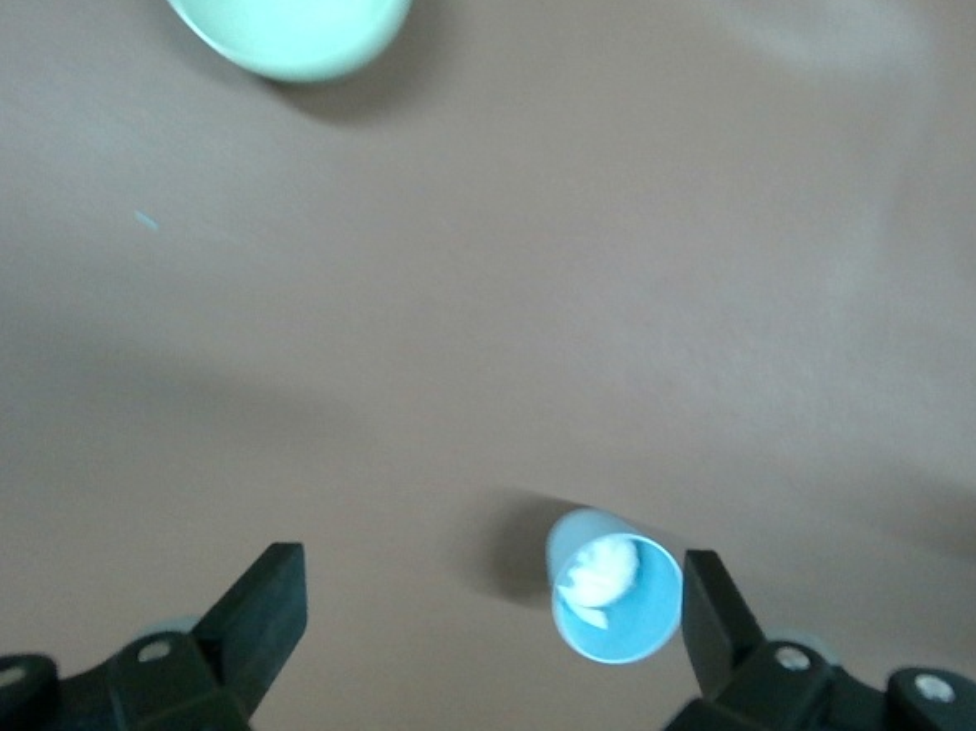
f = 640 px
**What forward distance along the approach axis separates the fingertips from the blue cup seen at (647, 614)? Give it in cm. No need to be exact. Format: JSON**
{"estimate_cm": 22}

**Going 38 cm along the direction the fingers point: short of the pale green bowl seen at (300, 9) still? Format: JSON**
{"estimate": false}

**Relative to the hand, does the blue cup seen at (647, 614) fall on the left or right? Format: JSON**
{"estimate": "right"}

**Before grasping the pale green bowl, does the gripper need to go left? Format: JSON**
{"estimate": true}

